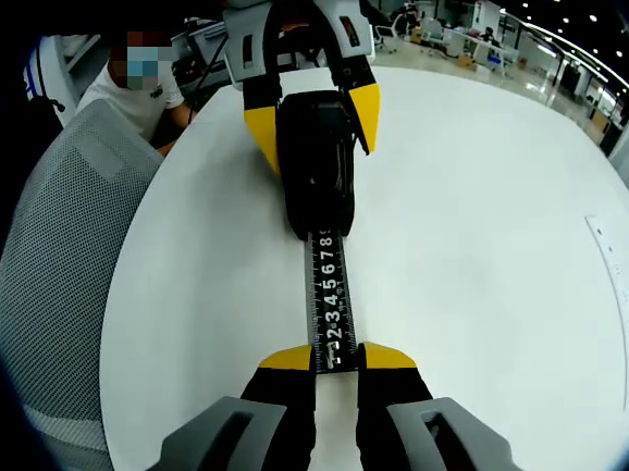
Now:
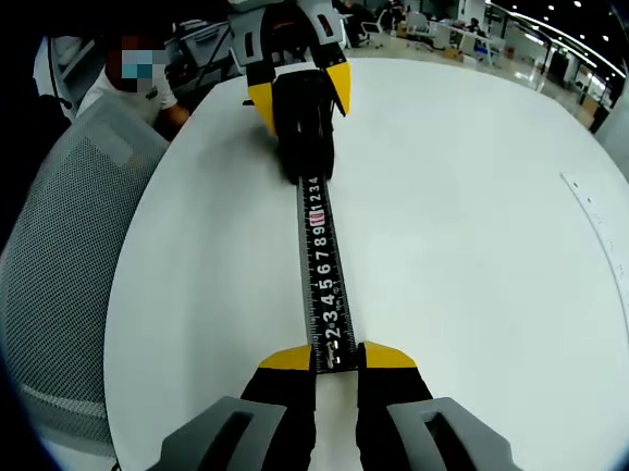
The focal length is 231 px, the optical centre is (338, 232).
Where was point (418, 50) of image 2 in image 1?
[431, 57]
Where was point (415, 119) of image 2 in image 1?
[440, 148]
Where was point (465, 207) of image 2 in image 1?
[492, 269]
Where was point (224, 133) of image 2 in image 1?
[222, 151]
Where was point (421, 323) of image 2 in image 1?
hidden
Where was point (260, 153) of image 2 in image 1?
[260, 185]
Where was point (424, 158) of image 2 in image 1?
[451, 203]
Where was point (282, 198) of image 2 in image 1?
[283, 251]
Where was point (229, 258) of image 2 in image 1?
[222, 322]
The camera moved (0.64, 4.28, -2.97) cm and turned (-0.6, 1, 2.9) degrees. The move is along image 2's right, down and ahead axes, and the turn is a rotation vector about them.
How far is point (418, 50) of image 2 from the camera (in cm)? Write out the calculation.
Match in image 1: (431, 57)
Lens distortion: too large to triangulate
Depth by eye ≈ 262.6 cm
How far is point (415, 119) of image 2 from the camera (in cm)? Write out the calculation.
Match in image 1: (440, 148)
Lens distortion: too large to triangulate
Depth by eye ≈ 25.7 cm
